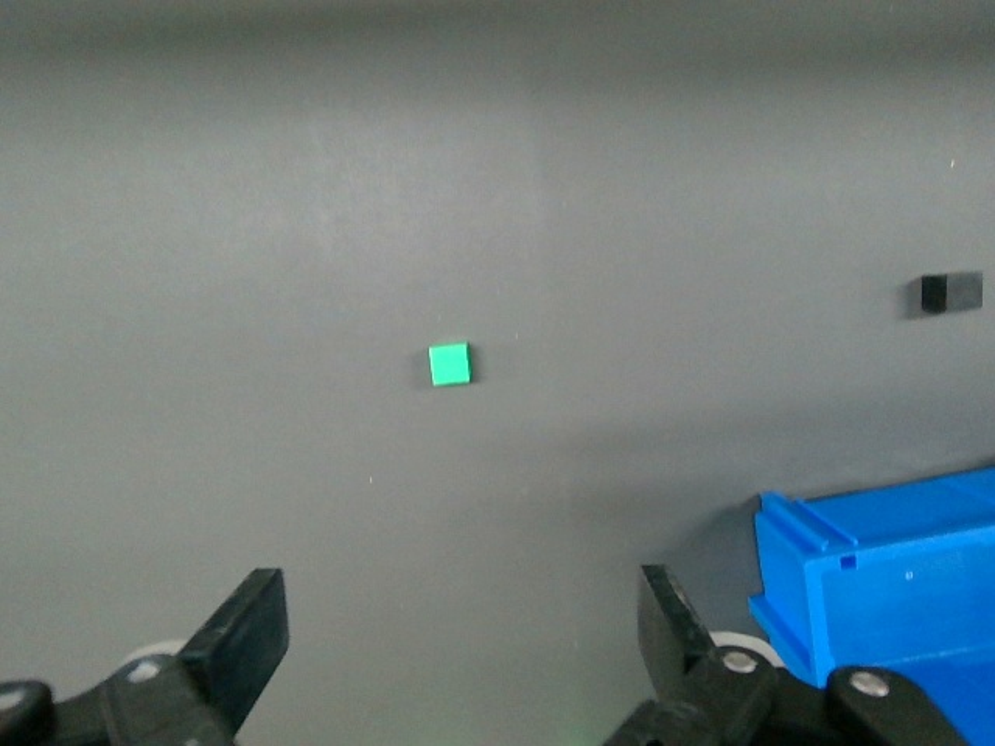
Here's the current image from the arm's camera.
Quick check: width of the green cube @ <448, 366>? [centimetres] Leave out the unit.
4.2
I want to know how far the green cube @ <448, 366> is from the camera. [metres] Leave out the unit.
0.600
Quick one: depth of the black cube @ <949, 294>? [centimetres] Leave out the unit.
58.9
